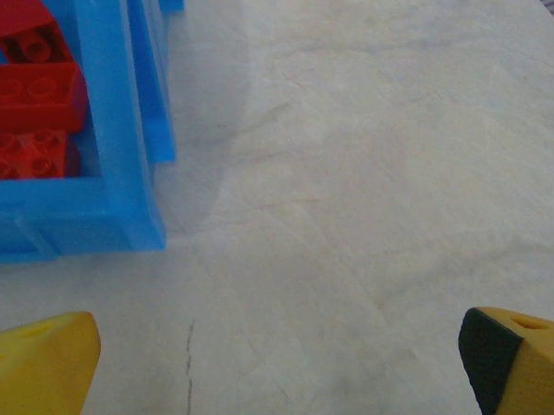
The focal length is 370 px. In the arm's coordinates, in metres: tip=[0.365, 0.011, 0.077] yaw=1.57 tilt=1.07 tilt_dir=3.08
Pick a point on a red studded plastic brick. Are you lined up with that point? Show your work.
Red studded plastic brick: at (24, 97)
Going straight down, the gripper lands at: (265, 372)
Offset right in the picture ≈ -0.123 m
Offset up in the picture ≈ 0.119 m
Picture right, in the arm's axes = (cos(yaw), sin(yaw)) = (cos(1.57), sin(1.57)) = (0.001, 1.000)
Picture up, in the arm's axes = (-sin(yaw), cos(yaw)) = (-1.000, 0.001)
Move = offset right × picture right + offset up × picture up = -0.123 × (0.001, 1.000) + 0.119 × (-1.000, 0.001) = (-0.119, -0.123) m
New position = tip + move = (0.365, 0.011) + (-0.119, -0.123) = (0.246, -0.112) m
Length of the move = √((-0.119)² + (-0.123)²) = 0.171 m
Lined up (within 0.02 m)? 0.171 ≥ 0.02, so no
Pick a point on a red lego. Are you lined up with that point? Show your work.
Red lego: at (22, 26)
Going straight down, the gripper lands at: (265, 372)
Offset right in the picture ≈ -0.133 m
Offset up in the picture ≈ 0.160 m
Picture right, in the arm's axes = (cos(yaw), sin(yaw)) = (cos(1.57), sin(1.57)) = (0.001, 1.000)
Picture up, in the arm's axes = (-sin(yaw), cos(yaw)) = (-1.000, 0.001)
Move = offset right × picture right + offset up × picture up = -0.133 × (0.001, 1.000) + 0.160 × (-1.000, 0.001) = (-0.160, -0.133) m
New position = tip + move = (0.365, 0.011) + (-0.160, -0.133) = (0.205, -0.122) m
Length of the move = √((-0.160)² + (-0.133)²) = 0.208 m
Lined up (within 0.02 m)? 0.208 ≥ 0.02, so no
